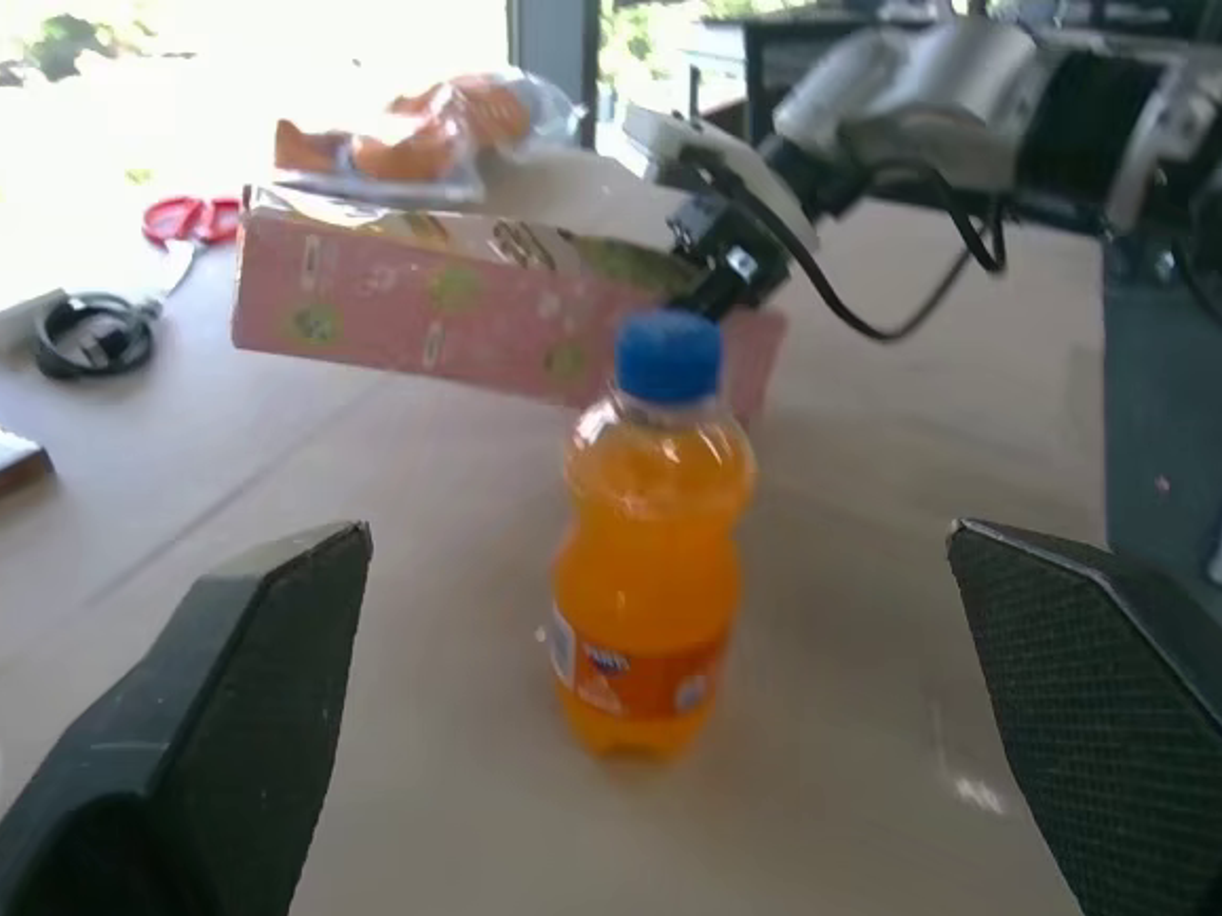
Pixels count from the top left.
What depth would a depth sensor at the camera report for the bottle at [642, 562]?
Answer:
Looks like 8.8 in.
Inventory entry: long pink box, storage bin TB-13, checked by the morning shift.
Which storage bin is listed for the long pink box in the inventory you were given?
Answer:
Bin TB-13
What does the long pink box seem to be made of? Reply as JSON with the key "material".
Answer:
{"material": "cardboard"}
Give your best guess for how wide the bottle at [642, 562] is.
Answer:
Just about 1.9 in.
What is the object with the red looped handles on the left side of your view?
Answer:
It is a pair of scissors.
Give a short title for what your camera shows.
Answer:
Orange drink on a table
